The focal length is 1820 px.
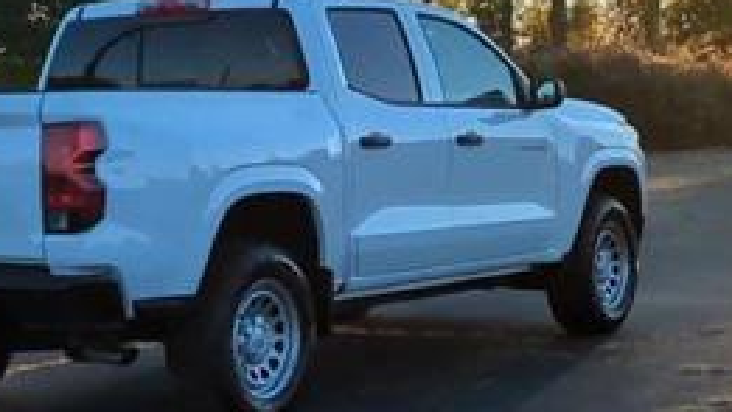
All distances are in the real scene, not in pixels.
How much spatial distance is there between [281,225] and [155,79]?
128 cm

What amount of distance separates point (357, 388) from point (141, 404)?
1.11 m

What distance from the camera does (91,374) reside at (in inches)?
385

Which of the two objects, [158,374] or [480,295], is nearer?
[158,374]

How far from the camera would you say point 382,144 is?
8826 millimetres

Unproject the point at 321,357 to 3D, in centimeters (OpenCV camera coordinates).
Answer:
(-25, 84, 1015)

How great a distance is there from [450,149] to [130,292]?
265cm

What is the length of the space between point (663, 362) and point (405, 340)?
1.69m

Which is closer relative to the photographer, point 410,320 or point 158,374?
point 158,374

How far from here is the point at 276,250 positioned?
317 inches

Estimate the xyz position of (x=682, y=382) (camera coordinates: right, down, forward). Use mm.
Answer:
(1558, 871, 9122)

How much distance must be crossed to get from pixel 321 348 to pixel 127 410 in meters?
1.99

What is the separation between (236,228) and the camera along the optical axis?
805 cm

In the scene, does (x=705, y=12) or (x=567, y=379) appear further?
(x=705, y=12)

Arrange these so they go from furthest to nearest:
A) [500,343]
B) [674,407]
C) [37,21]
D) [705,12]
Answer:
[705,12] → [37,21] → [500,343] → [674,407]

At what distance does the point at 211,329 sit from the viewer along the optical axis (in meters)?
7.63

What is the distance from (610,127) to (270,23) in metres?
3.13

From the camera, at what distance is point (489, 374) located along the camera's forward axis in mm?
9523

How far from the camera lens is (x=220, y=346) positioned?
7.64 metres

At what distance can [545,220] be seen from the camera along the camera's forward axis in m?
10.3

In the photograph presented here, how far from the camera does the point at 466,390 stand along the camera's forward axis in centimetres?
902

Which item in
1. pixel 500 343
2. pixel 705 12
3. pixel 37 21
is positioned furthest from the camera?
pixel 705 12

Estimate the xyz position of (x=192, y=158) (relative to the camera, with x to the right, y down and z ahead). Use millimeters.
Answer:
(-719, -197, 7498)
